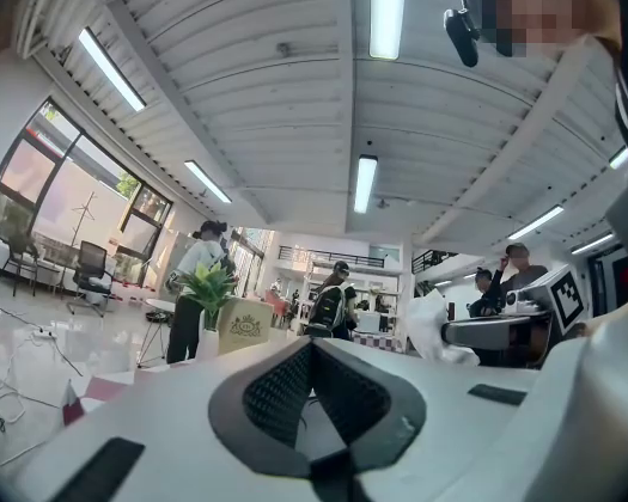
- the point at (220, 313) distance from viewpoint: 0.5 meters
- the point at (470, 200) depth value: 2.2 meters
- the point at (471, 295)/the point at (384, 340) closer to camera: the point at (384, 340)
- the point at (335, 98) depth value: 1.5 meters
